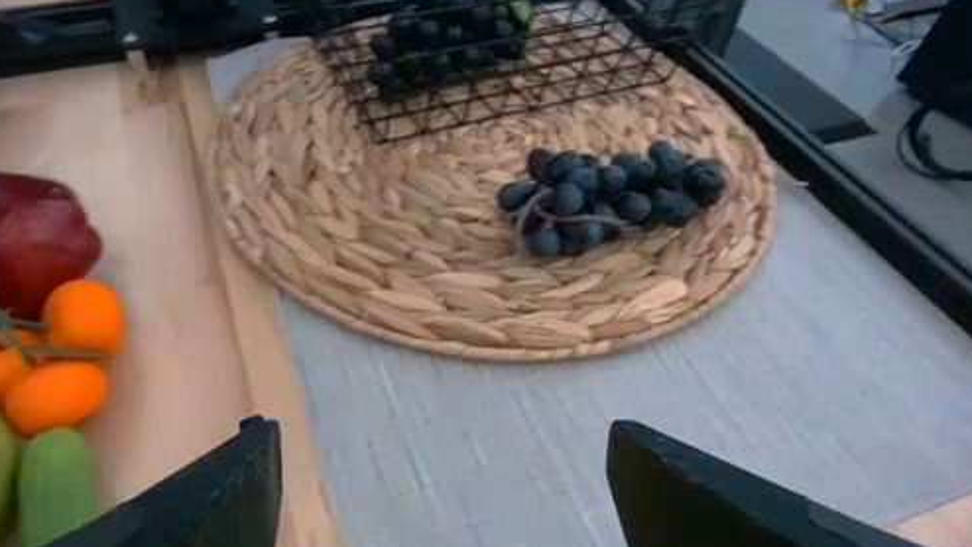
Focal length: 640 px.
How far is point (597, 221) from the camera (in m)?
0.33
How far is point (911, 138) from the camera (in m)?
1.81
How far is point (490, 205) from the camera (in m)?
0.39
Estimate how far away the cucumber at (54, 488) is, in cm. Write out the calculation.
True size ≈ 2.9 cm
Edges: (18, 488), (95, 488)
Size in pixels = 95 − 18 = 77 px
Distance from the camera = focal length × true size / size in pixels = 640 × 2.9 / 77 = 24.1 cm
